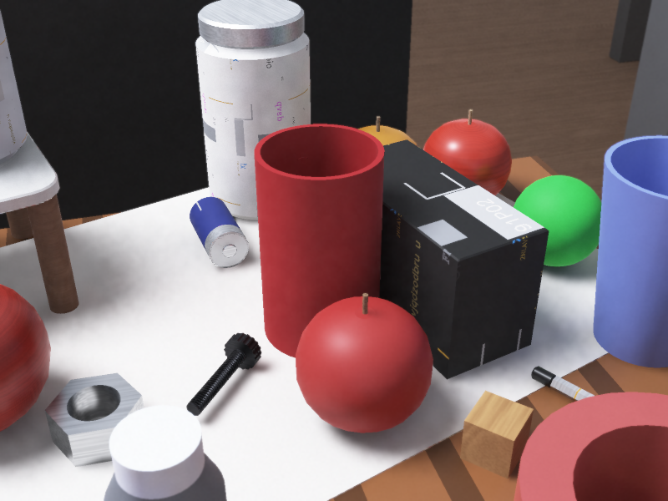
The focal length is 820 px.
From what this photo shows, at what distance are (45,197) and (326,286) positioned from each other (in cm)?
15.9

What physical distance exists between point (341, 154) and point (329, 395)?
5.46 inches

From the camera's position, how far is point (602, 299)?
1.438 feet

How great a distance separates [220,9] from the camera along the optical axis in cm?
52.5

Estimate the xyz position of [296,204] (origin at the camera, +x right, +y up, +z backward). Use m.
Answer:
(-0.018, 0.022, -0.393)

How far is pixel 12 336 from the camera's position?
0.37 meters

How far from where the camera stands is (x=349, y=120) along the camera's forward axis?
951 mm

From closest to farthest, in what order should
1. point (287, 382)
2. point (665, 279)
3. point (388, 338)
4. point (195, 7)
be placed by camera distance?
1. point (388, 338)
2. point (665, 279)
3. point (287, 382)
4. point (195, 7)

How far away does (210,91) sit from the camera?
526 millimetres

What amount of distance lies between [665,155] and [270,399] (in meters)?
0.24

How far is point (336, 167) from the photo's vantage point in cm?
44.8

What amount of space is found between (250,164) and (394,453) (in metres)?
0.23

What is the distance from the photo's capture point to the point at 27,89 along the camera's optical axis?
83.1 centimetres

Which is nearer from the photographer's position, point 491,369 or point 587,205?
point 491,369

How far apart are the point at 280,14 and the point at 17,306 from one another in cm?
24.7

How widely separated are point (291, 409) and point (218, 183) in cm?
20.4

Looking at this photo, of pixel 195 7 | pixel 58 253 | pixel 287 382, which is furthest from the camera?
pixel 195 7

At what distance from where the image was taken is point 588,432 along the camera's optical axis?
1.088 feet

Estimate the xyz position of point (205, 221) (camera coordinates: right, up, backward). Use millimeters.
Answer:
(-82, 18, -523)

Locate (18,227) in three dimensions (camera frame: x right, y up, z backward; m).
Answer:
(-0.210, 0.015, -0.546)

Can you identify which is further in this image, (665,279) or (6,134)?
(6,134)

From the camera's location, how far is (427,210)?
0.43 m

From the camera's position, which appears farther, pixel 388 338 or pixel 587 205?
pixel 587 205
